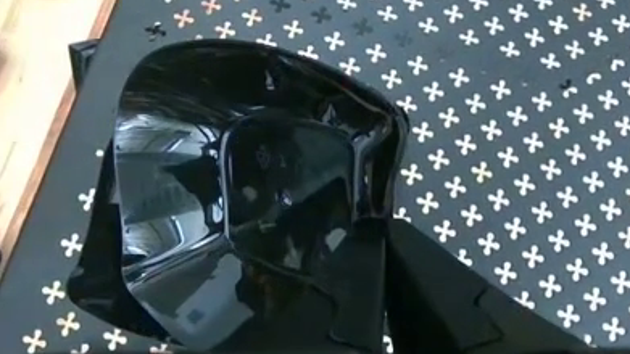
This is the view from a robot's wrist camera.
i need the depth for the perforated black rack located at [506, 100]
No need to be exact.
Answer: 19 centimetres
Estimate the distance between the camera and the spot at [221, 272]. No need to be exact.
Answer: 11 centimetres
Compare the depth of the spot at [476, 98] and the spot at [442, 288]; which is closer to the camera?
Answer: the spot at [442, 288]
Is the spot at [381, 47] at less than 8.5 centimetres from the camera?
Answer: no
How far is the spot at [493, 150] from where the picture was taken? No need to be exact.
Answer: 19 centimetres
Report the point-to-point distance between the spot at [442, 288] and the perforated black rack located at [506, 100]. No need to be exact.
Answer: 14 centimetres
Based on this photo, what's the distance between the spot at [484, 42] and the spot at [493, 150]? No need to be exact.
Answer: 4 centimetres
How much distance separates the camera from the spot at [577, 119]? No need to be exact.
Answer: 19 centimetres
